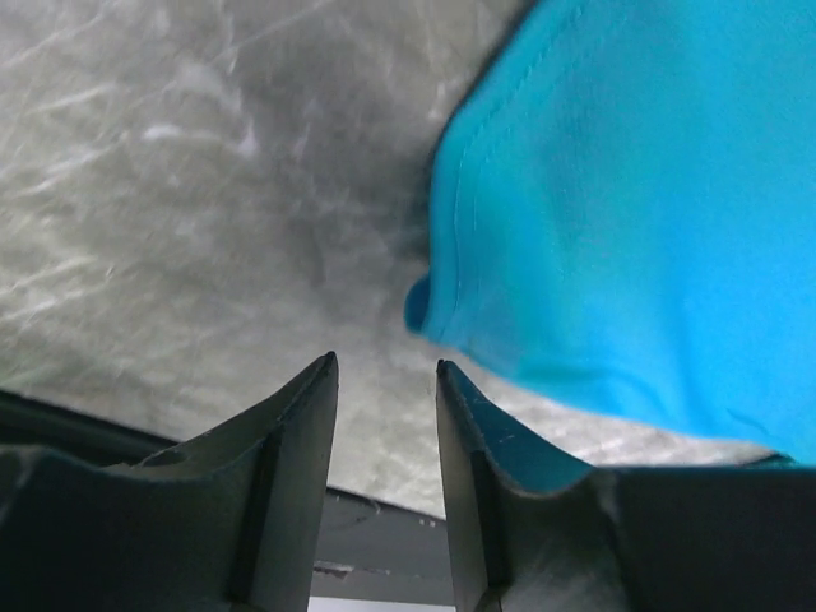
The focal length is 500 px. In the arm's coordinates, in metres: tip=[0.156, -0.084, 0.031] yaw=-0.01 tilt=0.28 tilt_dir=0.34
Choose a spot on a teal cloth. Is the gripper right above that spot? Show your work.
Teal cloth: at (625, 190)
Spot straight below the gripper: (369, 311)
Error right in the image ≈ 0.079 m
Error up in the image ≈ 0.038 m
Image right, in the arm's axes = (cos(yaw), sin(yaw)) = (cos(-0.01), sin(-0.01)) = (1.000, -0.010)
Image up, in the arm's axes = (-sin(yaw), cos(yaw)) = (0.010, 1.000)
Move = error right × image right + error up × image up = 0.079 × (1.000, -0.010) + 0.038 × (0.010, 1.000) = (0.079, 0.037) m
New position = tip + move = (0.156, -0.084) + (0.079, 0.037) = (0.235, -0.047) m
Length of the move = √(0.079² + 0.037²) = 0.087 m
Lined up (within 0.02 m)? 0.087 ≥ 0.02, so no
